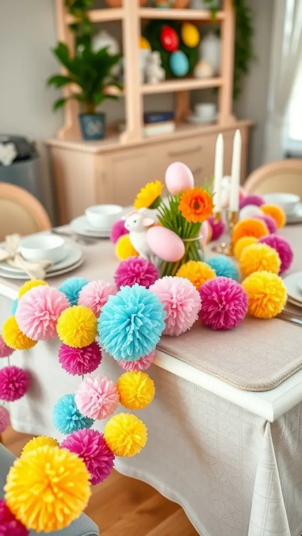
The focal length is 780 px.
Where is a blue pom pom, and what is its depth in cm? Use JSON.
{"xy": [131, 323], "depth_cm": 151.7}
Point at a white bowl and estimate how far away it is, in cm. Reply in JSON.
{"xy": [43, 248], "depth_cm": 205.0}
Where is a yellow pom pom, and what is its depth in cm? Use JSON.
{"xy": [47, 489], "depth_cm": 127.6}
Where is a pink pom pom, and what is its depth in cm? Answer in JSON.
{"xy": [91, 453], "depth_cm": 143.5}
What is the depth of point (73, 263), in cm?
199.5
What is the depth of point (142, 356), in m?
1.541
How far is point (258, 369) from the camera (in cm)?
150.7
